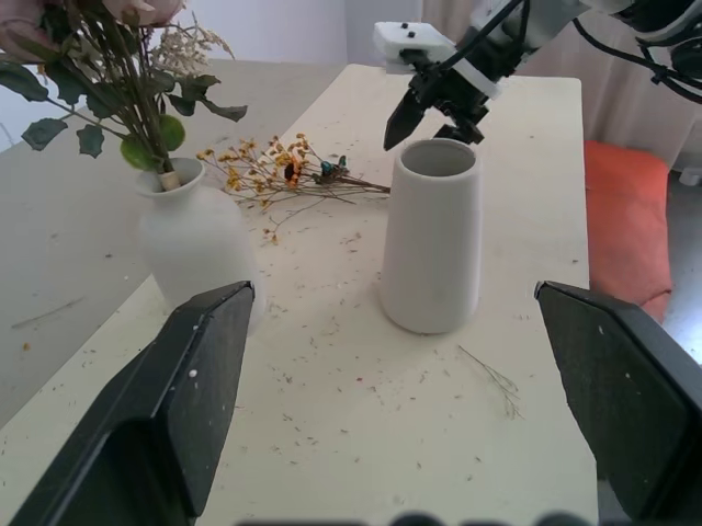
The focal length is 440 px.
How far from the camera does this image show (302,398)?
12.21 inches

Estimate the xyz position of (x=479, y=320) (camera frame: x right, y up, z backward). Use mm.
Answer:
(103, -45, -348)

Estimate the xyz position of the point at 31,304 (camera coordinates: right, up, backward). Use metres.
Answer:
(-0.300, -0.037, -0.399)

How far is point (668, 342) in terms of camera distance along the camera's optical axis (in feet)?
0.220

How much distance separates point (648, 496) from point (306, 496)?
0.768ft

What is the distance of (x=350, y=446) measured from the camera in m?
0.283

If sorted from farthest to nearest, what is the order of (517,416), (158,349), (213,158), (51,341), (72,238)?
1. (213,158)
2. (72,238)
3. (51,341)
4. (517,416)
5. (158,349)

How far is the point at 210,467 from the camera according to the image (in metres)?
0.072

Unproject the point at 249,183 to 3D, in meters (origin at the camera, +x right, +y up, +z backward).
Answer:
(-0.121, 0.097, -0.513)

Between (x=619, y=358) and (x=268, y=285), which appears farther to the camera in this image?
(x=268, y=285)

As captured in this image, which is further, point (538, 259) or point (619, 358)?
point (538, 259)

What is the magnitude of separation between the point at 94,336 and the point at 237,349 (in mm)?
341

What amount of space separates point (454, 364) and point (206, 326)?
275 mm

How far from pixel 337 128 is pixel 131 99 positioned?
37.6 centimetres

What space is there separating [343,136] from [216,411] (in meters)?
0.548

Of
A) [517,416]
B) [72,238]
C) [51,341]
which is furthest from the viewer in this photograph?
[72,238]

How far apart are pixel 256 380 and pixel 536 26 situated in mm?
352

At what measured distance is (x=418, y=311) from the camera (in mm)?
323

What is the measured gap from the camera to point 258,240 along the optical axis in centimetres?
44.2

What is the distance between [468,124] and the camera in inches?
16.07

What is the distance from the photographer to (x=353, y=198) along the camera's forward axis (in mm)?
481

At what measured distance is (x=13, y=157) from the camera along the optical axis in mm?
609
